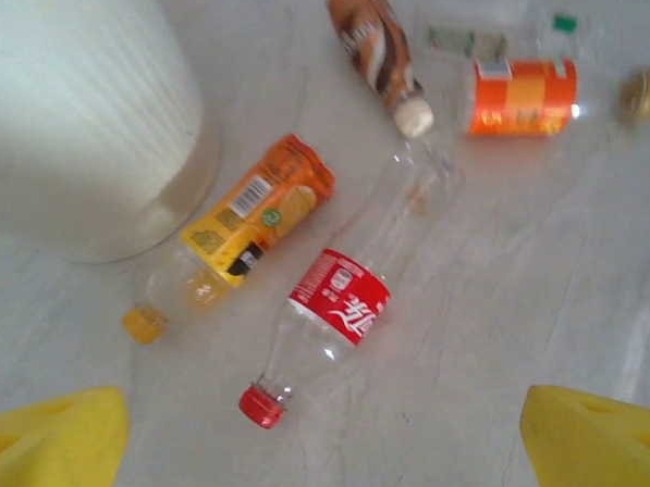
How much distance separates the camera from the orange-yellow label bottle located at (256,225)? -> 32.9 cm
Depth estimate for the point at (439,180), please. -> 37.6 cm
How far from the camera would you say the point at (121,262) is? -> 39.8 cm
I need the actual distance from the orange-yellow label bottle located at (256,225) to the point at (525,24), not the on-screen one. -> 29.2 cm
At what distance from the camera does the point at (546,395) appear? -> 8.5 cm
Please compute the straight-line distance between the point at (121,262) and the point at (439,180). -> 30.1 cm
